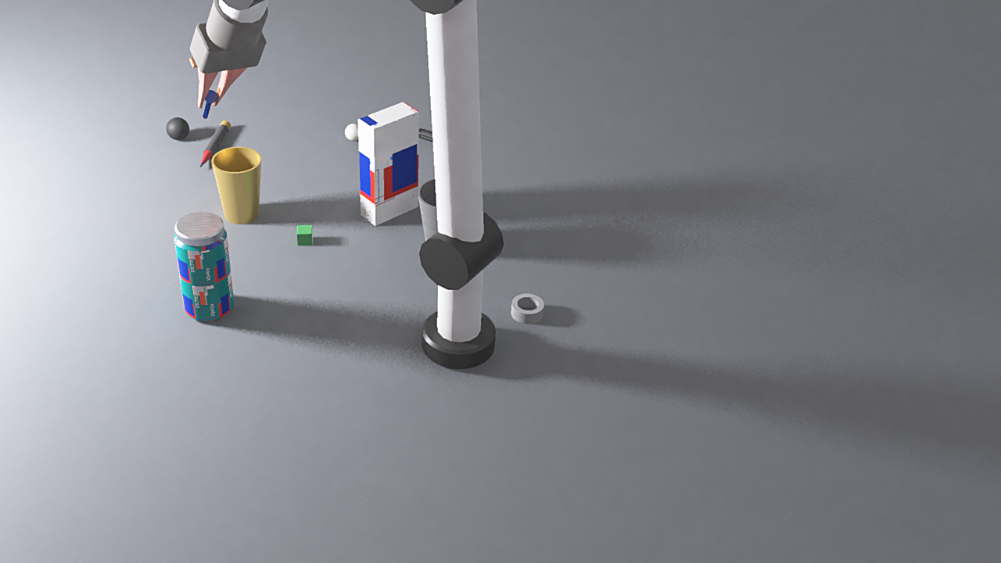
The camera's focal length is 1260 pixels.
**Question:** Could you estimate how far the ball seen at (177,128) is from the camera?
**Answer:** That's 7.1 ft.

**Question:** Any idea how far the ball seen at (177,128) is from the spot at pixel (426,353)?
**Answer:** Around 2.3 ft, point to point.

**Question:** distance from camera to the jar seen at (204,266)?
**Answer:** It's about 5.7 ft away.

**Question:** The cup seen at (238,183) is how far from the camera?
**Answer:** 6.4 ft.

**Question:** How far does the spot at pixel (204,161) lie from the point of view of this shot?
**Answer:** It's about 7.0 ft away.

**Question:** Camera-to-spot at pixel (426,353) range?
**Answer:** It's about 5.8 ft away.

